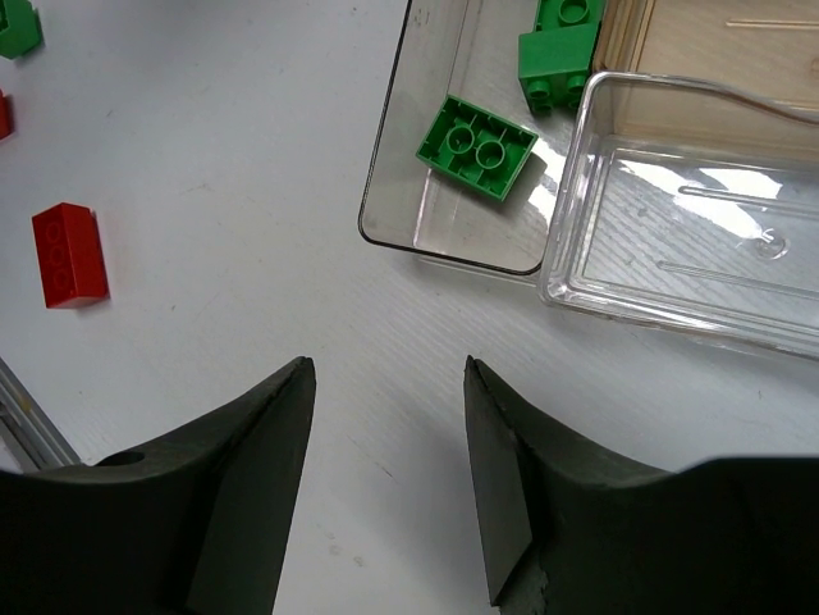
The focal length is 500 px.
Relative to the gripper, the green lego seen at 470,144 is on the right.
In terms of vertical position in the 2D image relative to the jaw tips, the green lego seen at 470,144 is further up.
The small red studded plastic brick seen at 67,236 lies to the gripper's left.
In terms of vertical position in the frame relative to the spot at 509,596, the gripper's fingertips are further up.
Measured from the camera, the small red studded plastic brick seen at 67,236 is 32.0 cm away.
